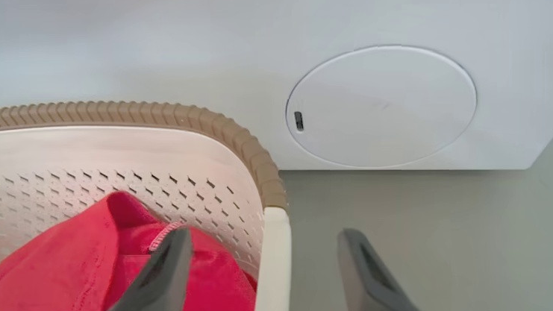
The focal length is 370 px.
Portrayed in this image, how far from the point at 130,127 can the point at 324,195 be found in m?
0.16

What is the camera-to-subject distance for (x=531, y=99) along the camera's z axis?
267 mm

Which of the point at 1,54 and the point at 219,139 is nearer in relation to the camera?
the point at 219,139

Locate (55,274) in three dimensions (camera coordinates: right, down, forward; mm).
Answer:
(-125, 66, 195)

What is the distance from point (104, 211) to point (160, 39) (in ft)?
0.38

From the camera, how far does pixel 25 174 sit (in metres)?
0.23

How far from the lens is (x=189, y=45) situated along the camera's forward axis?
0.25m

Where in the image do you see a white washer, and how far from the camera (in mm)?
(154, 20), 236 mm

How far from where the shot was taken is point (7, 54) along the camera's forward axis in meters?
0.26

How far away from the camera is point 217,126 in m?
0.18

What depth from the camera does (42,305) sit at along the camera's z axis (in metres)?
0.19

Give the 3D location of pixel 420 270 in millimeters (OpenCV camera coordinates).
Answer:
(104, 83, 265)

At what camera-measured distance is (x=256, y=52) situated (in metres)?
0.25

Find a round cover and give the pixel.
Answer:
(381, 105)

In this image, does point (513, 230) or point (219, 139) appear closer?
point (219, 139)

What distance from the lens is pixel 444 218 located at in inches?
11.21

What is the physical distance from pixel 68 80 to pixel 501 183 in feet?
1.12

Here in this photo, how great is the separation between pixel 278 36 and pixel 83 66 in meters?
0.14
